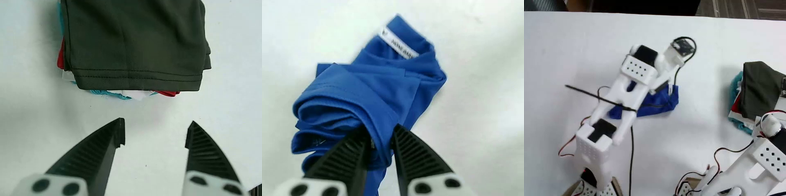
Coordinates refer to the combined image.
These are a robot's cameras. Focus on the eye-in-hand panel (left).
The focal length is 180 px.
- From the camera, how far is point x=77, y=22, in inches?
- 6.6 inches
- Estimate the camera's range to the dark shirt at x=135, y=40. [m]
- 0.162 meters
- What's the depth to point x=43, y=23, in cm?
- 23.5 centimeters
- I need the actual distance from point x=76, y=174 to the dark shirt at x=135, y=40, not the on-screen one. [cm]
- 11.9 centimeters
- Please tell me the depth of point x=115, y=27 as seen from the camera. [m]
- 0.160 meters
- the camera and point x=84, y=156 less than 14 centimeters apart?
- yes
